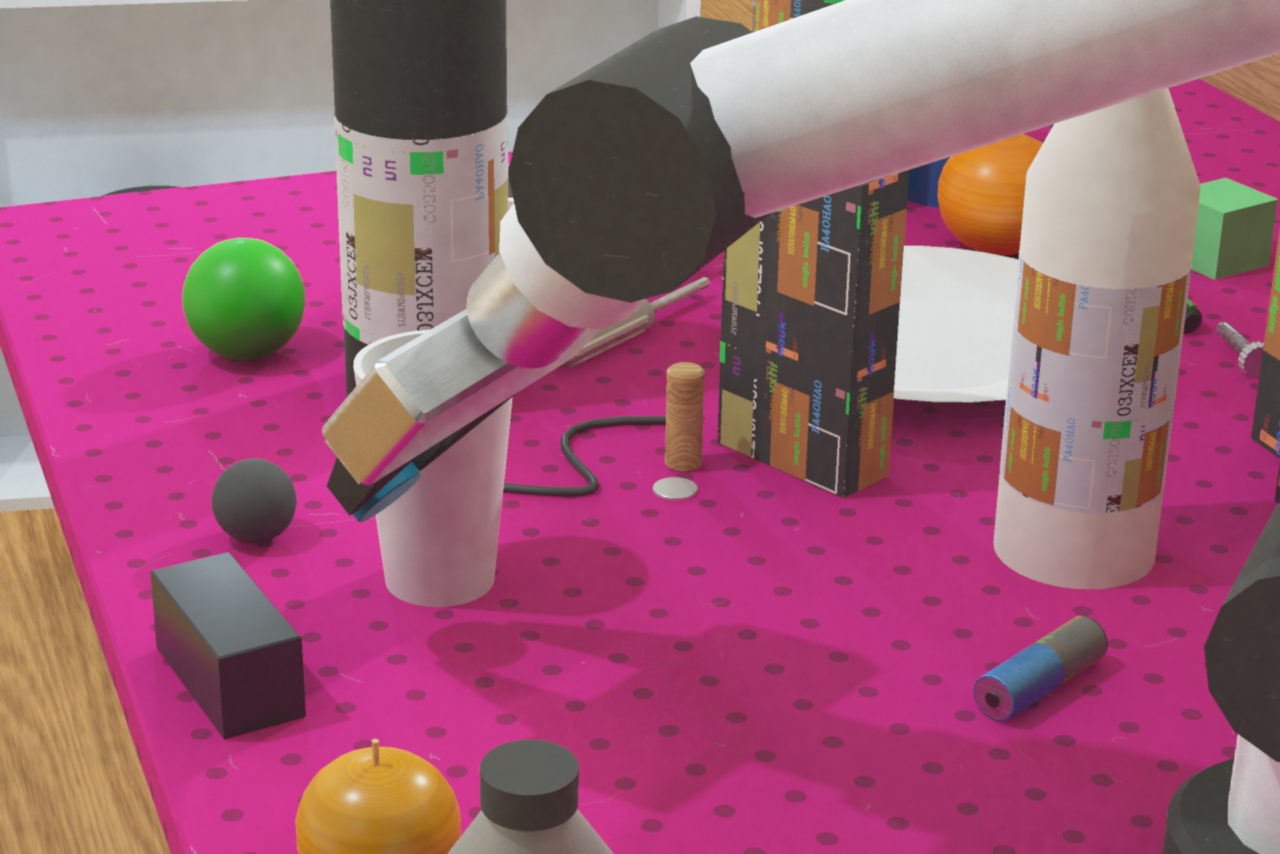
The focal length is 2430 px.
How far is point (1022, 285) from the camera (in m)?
1.09
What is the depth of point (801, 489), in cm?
120.9
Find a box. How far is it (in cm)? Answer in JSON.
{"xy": [816, 336], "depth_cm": 117.9}
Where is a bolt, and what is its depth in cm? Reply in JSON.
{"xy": [1244, 348], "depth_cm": 133.4}
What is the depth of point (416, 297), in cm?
124.0
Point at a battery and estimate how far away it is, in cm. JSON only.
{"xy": [1040, 668], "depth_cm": 102.4}
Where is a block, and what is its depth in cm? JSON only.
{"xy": [1232, 229], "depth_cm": 145.6}
